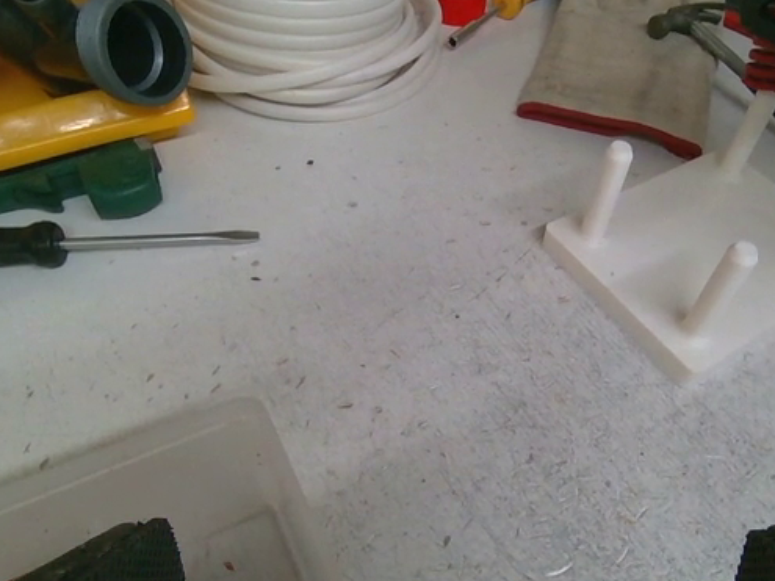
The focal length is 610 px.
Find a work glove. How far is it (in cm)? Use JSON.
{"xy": [601, 79], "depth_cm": 44.5}
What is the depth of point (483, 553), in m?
0.250
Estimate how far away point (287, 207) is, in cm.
36.0
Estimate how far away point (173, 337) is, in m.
0.300
